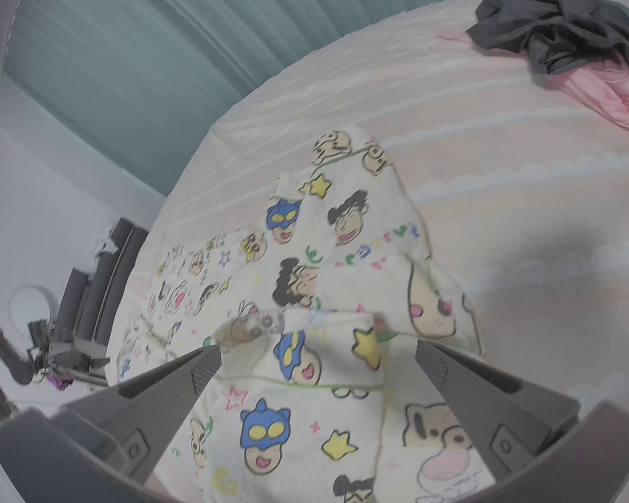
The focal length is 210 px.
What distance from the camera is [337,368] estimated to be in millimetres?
117

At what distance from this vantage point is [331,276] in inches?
5.48

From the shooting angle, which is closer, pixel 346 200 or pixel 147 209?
pixel 346 200

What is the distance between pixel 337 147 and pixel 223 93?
4.730 ft

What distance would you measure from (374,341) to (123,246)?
2307mm

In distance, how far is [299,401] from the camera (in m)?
0.124

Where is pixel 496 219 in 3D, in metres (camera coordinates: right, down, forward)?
(0.125, -0.021, 0.113)

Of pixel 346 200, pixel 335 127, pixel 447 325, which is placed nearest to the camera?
pixel 447 325

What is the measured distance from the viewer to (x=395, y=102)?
0.739ft

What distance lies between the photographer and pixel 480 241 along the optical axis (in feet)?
0.377

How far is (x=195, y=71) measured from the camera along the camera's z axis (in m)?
0.940

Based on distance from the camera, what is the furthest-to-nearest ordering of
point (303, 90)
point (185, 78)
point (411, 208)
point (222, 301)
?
1. point (185, 78)
2. point (303, 90)
3. point (222, 301)
4. point (411, 208)

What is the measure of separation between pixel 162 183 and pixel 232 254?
222.9 cm

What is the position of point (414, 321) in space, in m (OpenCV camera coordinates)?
(0.056, 0.040, 0.107)

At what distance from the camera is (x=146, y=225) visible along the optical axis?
5.674 feet

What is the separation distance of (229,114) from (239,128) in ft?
1.725

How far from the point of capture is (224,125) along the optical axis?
0.805 metres

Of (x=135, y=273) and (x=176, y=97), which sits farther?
(x=176, y=97)

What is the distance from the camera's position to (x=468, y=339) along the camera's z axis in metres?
0.093

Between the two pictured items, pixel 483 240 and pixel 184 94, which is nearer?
pixel 483 240

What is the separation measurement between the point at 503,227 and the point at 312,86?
0.507m

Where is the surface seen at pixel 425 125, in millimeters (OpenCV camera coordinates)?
(118, -132, 181)

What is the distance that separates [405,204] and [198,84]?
1.623m
